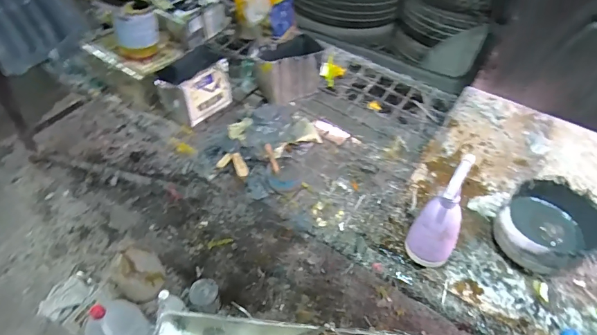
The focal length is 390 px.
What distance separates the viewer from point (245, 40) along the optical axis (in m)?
1.25

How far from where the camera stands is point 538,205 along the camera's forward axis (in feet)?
2.57

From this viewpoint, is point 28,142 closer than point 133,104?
No

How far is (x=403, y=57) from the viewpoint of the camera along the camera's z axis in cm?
211.2

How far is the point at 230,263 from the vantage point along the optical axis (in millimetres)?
1545

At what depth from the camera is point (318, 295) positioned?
4.796 ft

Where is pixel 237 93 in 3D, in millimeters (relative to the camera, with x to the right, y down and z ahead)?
(-169, -205, 1096)

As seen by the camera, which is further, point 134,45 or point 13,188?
point 13,188

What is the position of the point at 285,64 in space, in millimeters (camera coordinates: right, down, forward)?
(-32, -256, 979)

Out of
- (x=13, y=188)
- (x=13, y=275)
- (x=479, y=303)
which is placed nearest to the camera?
(x=479, y=303)

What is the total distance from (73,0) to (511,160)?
1.43 meters

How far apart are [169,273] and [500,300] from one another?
119.0cm

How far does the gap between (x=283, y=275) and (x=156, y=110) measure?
0.81 metres

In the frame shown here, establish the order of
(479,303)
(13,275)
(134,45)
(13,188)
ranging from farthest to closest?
(13,188) > (13,275) > (134,45) > (479,303)

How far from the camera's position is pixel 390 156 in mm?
964

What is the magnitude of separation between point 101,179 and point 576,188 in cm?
179.9

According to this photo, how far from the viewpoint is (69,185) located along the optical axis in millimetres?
1805

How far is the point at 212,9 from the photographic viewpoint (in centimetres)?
119.5

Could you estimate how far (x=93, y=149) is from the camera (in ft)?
6.24

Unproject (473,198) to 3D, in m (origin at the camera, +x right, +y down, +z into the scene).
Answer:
(0.387, 0.068, 0.873)

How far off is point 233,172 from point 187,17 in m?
0.54

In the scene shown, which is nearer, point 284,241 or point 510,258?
point 510,258

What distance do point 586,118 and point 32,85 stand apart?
2294 mm
